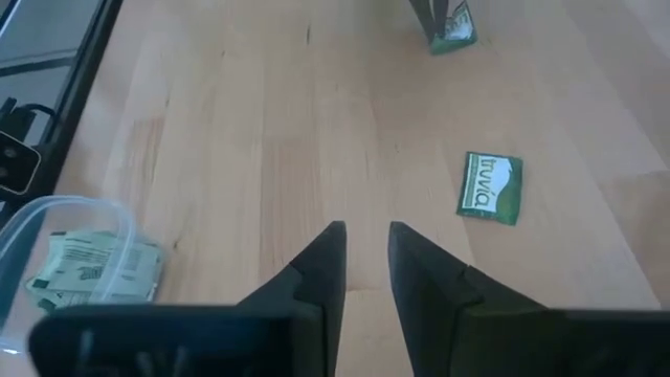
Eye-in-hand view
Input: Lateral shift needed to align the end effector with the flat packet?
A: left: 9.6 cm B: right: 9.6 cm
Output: B
